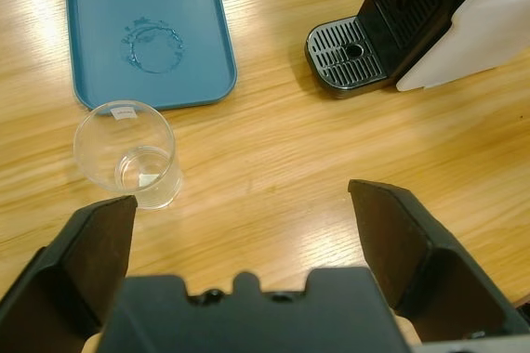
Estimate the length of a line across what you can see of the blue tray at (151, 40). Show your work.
Physical size ≈ 17.2 cm
Edge pixels: (70, 42), (230, 42)
Size in the image = 230 − 70 = 160 px
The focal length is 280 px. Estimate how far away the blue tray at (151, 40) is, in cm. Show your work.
Distance from the camera = focal length × physical size ÷ size in the image = 280 × 17.2 ÷ 160 = 30.1 cm
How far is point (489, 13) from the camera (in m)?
0.217
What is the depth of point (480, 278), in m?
0.064
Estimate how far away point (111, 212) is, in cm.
9.9
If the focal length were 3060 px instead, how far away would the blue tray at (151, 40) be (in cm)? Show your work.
Distance from the camera = focal length × physical size ÷ size in the image = 3060 × 17.2 ÷ 160 = 328.9 cm
